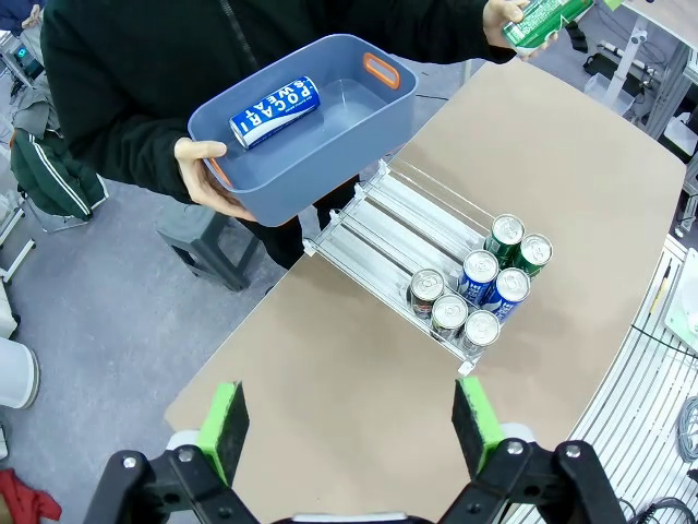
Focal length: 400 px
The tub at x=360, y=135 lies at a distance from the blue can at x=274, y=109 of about 0.145 m.
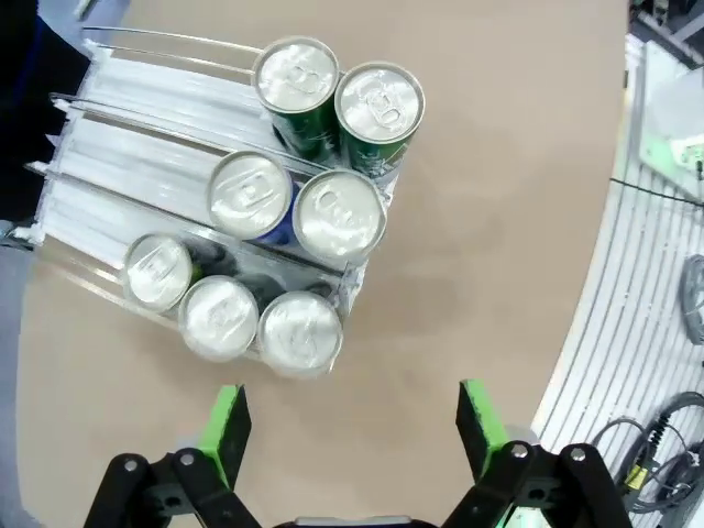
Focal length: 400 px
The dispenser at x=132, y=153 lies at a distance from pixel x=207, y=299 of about 0.223 m.
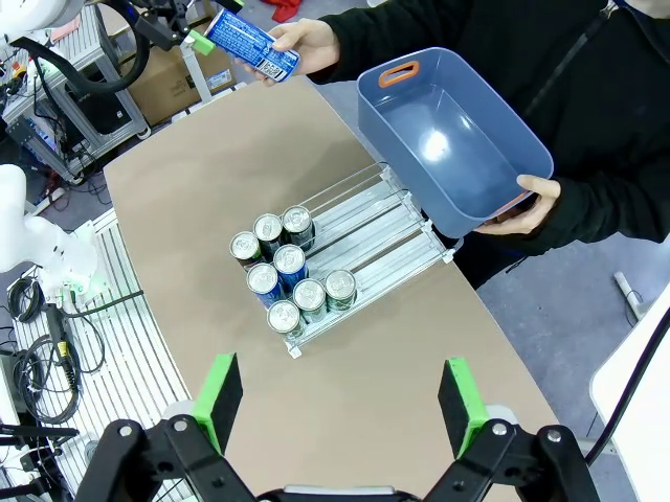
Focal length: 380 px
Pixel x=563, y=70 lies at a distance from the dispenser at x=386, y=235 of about 0.470 m.
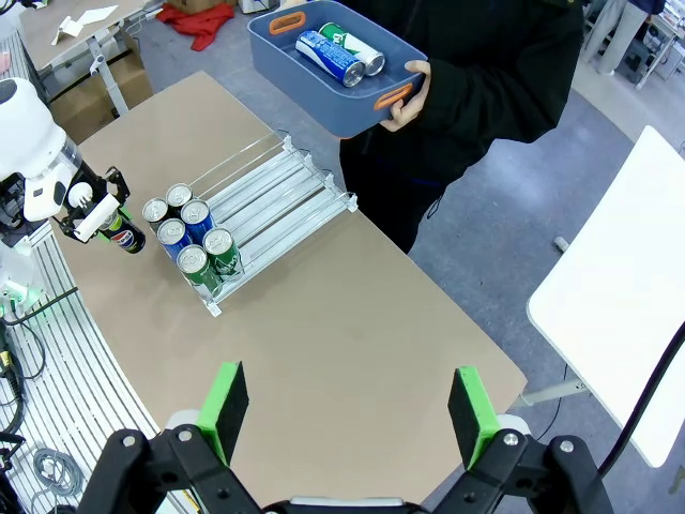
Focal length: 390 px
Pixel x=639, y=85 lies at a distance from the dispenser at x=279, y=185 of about 4.063 m.
